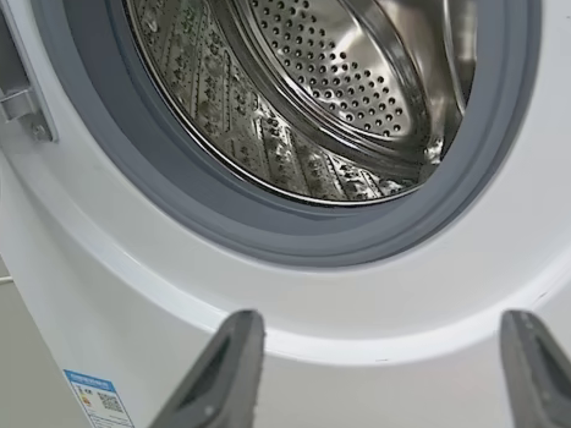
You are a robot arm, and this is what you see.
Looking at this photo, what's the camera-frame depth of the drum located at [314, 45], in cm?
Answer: About 78.3 centimeters.
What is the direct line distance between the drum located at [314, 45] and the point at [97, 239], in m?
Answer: 0.381 meters or so.
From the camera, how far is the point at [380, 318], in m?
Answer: The camera is 0.455 meters from the point at [380, 318].
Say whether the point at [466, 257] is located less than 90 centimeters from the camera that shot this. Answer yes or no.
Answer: Yes.
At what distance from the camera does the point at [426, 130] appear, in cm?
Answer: It's roughly 78.4 centimeters from the lens.
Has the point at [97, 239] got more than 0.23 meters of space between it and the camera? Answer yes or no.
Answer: Yes.
